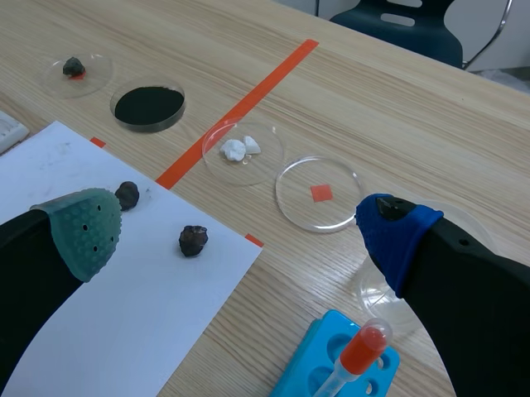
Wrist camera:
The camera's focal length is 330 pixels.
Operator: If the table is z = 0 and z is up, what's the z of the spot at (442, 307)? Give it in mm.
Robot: Approx. 201mm
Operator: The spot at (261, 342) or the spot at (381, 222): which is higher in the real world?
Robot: The spot at (381, 222)
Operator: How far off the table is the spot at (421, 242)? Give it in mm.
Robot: Approx. 203mm
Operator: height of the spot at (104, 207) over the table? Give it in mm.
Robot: Approx. 191mm
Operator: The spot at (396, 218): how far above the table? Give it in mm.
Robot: Approx. 199mm
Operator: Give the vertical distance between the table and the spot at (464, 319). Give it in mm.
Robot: Approx. 207mm
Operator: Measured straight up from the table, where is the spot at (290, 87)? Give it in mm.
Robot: Approx. 0mm
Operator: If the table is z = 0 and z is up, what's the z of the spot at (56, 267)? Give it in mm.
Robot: Approx. 197mm
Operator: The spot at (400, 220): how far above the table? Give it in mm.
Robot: Approx. 201mm
